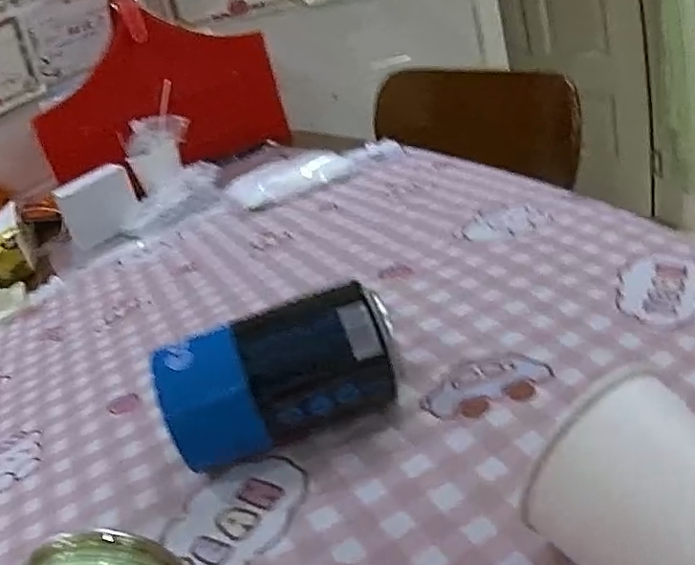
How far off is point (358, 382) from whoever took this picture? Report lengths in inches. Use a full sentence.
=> The distance from the camera to point (358, 382) is 10.5in.
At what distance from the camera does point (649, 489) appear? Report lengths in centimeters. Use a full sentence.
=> Measured from the camera, point (649, 489) is 14.6cm away.
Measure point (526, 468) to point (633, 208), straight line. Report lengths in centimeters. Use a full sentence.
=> The straight-line distance between point (526, 468) and point (633, 208) is 223.2cm.
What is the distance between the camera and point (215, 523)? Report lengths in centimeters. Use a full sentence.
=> The depth of point (215, 523) is 25.2cm.
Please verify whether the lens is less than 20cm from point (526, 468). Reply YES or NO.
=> NO
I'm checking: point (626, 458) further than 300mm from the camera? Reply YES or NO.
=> NO
